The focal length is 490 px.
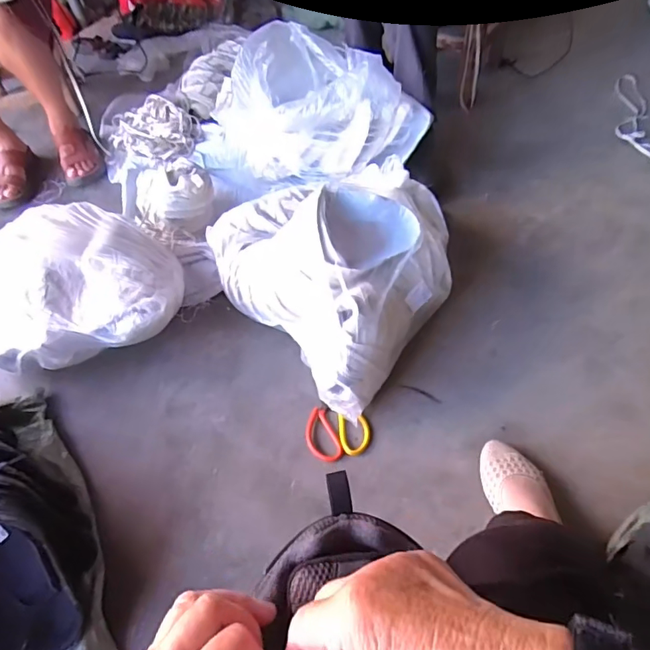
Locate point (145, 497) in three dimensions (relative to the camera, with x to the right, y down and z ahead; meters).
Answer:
(-0.301, 0.289, 0.820)

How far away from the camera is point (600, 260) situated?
1055 millimetres

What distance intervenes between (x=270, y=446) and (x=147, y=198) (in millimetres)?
703

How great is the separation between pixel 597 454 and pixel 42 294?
3.215ft

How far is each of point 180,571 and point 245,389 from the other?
1.051ft

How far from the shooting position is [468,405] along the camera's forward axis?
86.9cm

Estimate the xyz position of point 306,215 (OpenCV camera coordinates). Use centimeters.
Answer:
(-3.1, -18.8, 84.3)

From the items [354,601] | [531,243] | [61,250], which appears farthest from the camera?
[531,243]

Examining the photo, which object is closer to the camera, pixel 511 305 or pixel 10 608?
pixel 10 608

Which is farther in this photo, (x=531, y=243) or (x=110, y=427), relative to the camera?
(x=531, y=243)

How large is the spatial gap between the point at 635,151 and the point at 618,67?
1.541 ft

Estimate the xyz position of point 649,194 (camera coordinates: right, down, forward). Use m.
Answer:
(0.779, -0.313, 1.173)

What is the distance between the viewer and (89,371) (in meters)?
0.972

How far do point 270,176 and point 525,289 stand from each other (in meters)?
0.677

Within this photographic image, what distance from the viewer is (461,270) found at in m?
1.060

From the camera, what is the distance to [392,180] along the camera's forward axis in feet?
3.168

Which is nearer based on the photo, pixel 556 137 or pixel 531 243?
pixel 531 243

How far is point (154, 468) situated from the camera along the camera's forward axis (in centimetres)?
85.2

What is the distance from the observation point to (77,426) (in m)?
0.885

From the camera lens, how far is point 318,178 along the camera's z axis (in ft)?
3.992

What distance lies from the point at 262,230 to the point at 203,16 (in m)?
1.491

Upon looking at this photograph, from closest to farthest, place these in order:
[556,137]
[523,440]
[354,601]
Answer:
[354,601]
[523,440]
[556,137]

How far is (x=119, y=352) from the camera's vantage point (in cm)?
100.6
